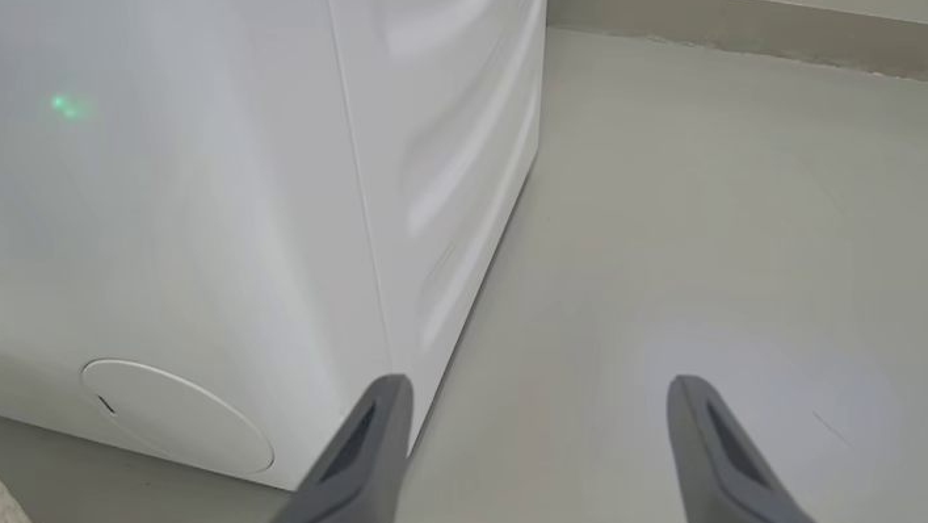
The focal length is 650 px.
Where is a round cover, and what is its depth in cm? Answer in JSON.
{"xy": [176, 418], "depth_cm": 34.3}
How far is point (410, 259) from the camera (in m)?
0.325
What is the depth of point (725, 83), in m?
0.803
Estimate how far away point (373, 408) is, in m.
0.091
